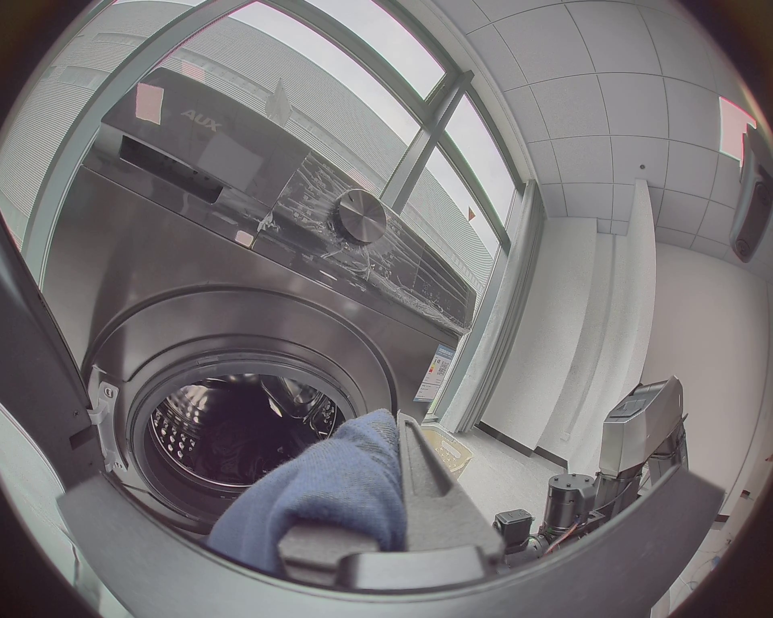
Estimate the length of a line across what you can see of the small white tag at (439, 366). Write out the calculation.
True size ≈ 11.0 cm
Opposite edges: (423, 401), (448, 347)
Apparent size = √((448 − 423)² + (401 − 347)²) = 60 px
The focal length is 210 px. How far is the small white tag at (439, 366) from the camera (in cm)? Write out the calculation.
Depth = focal length × true size / apparent size = 210 × 11.0 / 60 = 38.5 cm
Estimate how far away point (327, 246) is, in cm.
19.8
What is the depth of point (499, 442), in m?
1.80
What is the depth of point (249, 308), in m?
0.18
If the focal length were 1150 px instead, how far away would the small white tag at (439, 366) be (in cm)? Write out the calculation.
Depth = focal length × true size / apparent size = 1150 × 11.0 / 60 = 210.8 cm
